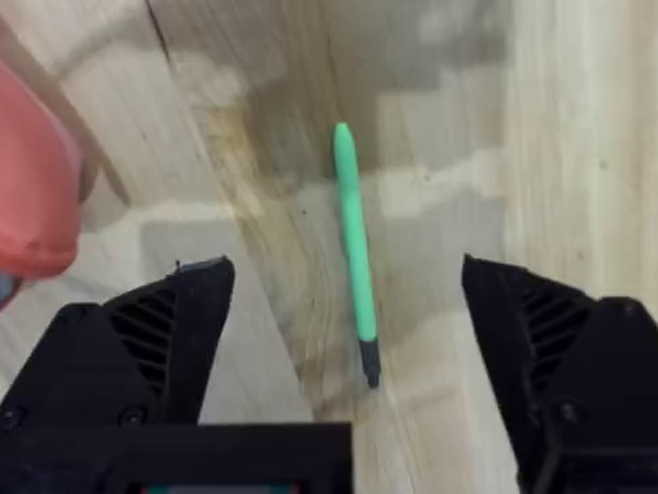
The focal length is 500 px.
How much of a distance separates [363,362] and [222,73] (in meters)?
0.165

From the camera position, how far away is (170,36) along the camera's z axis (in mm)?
205

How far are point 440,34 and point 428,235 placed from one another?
0.098 metres

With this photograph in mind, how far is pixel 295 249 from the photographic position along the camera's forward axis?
25.4cm

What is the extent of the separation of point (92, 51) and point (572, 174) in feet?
0.775

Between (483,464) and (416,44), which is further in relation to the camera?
(483,464)

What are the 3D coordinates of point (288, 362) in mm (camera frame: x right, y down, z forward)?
(-23, 65, 283)

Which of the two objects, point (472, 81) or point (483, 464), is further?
point (483, 464)

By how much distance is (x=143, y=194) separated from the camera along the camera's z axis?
0.753 ft

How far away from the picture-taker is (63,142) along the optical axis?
0.637 ft

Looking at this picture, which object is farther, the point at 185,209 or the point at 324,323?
the point at 324,323

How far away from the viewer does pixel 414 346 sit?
11.57 inches

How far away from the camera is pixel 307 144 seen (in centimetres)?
23.3

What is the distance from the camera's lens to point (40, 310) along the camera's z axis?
24.5 cm

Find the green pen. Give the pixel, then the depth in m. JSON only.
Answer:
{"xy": [355, 247], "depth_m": 0.248}

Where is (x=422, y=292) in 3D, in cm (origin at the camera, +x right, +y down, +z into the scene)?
(5.3, 2.6, 27.9)

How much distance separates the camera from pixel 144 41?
204mm

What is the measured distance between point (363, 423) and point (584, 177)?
193 millimetres
